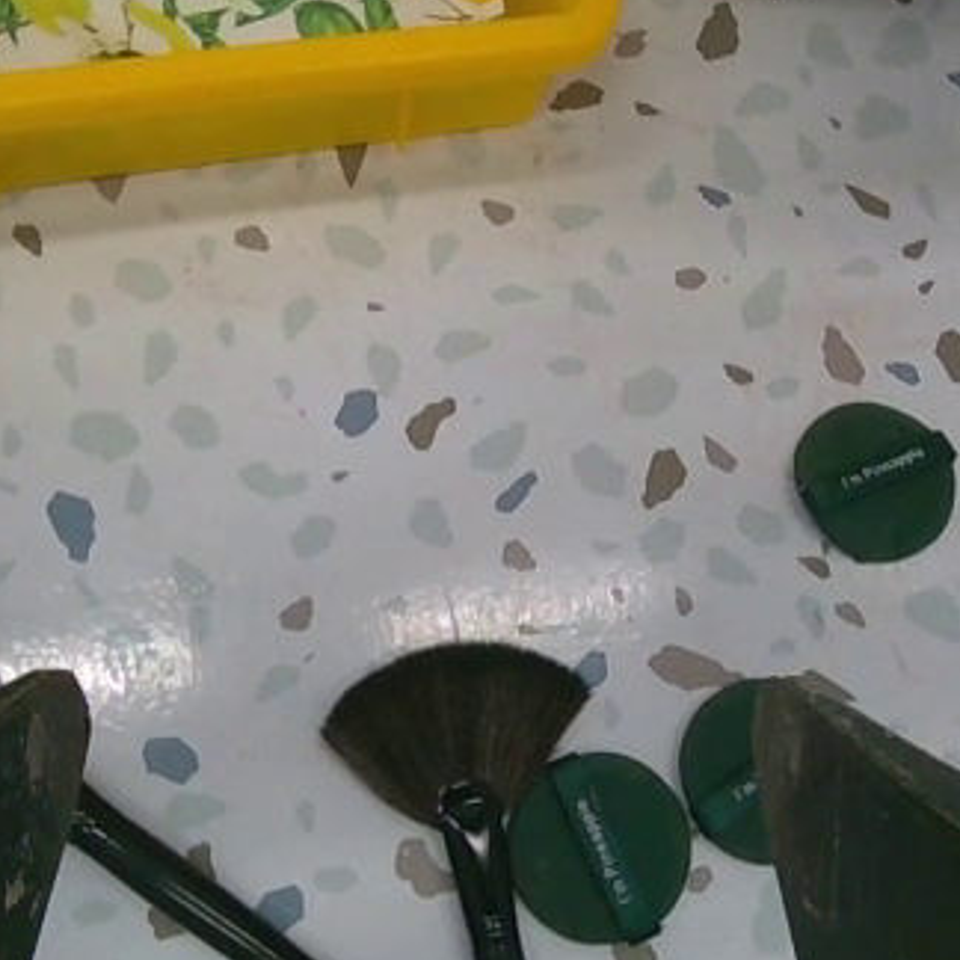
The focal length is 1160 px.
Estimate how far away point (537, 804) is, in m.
0.32
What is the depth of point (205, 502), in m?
0.34
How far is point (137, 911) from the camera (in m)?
0.31
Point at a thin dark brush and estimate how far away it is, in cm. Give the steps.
Pixel: (445, 715)
Endpoints: (394, 807), (497, 645)
Apparent size = sqrt((497 - 394)**2 + (807 - 645)**2) = 192 px
Actual size ~ 5.3 cm
Depth = focal length * actual size / apparent size = 1160 * 5.3 / 192 = 32.0 cm
